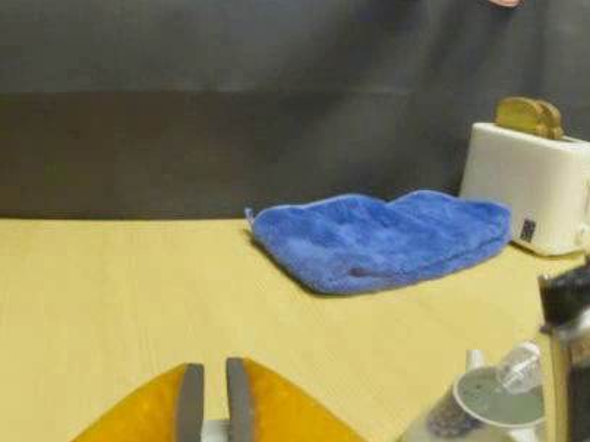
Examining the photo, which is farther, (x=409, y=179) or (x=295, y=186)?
(x=409, y=179)

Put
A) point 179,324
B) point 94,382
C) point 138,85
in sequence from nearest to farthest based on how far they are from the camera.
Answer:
point 94,382 → point 179,324 → point 138,85

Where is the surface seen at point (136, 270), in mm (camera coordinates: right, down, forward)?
(-166, 62, 477)

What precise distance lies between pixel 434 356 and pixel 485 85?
602 mm

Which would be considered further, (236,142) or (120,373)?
(236,142)

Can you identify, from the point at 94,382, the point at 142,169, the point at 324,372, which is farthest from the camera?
the point at 142,169

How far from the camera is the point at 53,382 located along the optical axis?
28.2cm

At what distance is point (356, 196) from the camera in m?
0.657

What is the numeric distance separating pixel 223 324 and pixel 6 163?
1.213ft

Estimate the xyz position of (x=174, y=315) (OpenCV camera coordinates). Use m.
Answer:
(-0.105, 0.098, 0.404)

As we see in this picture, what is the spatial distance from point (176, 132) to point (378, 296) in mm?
340

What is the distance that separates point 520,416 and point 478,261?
397mm

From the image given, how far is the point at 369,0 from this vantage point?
61.6cm

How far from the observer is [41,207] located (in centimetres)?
55.3

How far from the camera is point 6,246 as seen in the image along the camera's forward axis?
0.471 meters

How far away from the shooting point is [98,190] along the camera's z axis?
572 mm

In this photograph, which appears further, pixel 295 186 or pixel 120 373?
pixel 295 186

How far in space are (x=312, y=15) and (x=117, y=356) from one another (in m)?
0.538

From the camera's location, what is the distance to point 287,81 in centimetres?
61.2

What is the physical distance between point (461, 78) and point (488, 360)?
561 millimetres

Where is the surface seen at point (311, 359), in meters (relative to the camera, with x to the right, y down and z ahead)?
(0.017, 0.128, 0.368)

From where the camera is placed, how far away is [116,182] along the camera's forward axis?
0.577m

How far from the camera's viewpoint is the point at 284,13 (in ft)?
1.879
